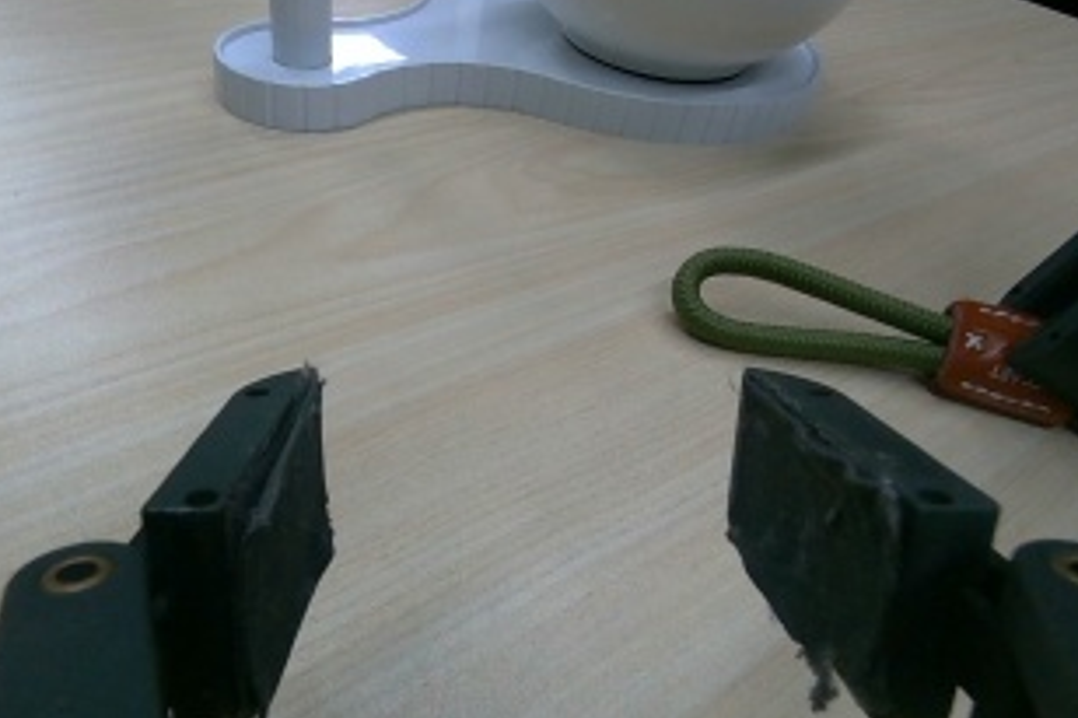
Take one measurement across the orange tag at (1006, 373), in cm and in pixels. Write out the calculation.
Real span ≈ 2.4 cm
Opposite edges: (995, 412), (1023, 318)
Apparent span = √((1023 − 995)² + (412 − 318)²) = 98 px
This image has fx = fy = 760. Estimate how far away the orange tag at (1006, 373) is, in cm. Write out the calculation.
Depth = focal length × real span ÷ apparent span = 760 × 2.4 ÷ 98 = 18.6 cm
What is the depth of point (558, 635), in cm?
13.0
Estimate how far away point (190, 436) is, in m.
0.151
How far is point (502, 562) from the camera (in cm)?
13.9
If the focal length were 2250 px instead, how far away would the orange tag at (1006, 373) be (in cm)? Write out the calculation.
Depth = focal length × real span ÷ apparent span = 2250 × 2.4 ÷ 98 = 55.1 cm
